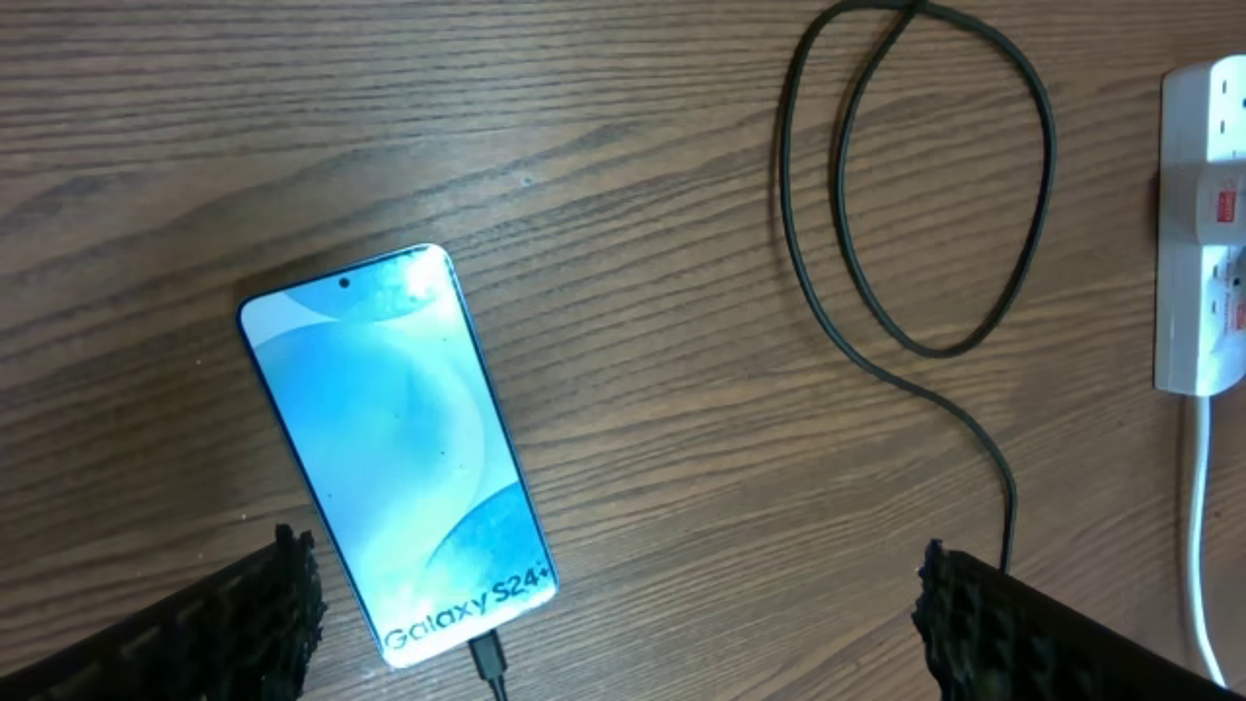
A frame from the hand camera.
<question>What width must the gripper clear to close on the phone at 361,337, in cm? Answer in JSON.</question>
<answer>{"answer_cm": 7}</answer>
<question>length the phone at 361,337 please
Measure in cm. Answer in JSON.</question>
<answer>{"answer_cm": 16}</answer>
